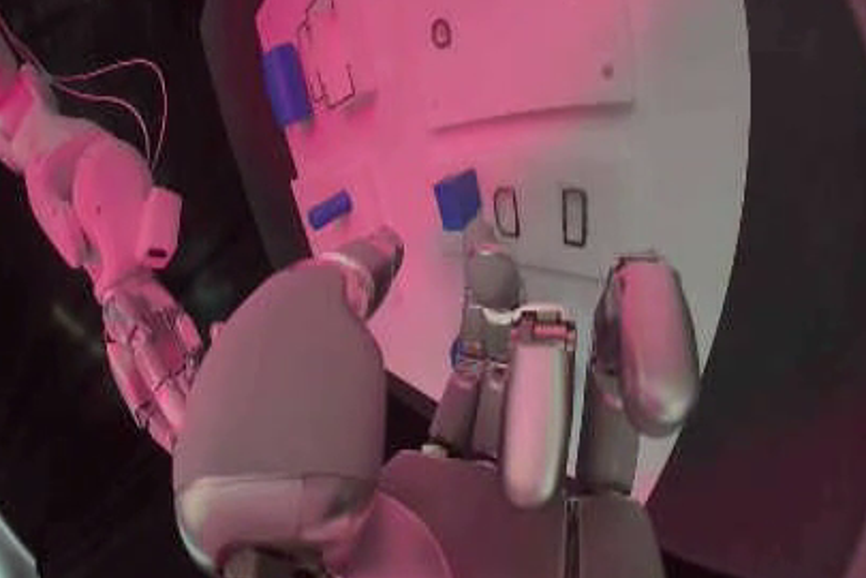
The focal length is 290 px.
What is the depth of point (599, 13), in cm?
8.0
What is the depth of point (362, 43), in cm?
16.8
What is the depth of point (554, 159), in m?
0.123
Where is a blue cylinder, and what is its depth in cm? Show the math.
Pixel: (287, 84)
Opposite edges: (277, 47), (294, 124)
Size in the image = sqrt((294 - 277)^2 + (124 - 47)^2) = 79 px
True size: about 6.2 cm
Distance from the camera = focal length * true size / size in the image = 290 * 6.2 / 79 = 22.8 cm
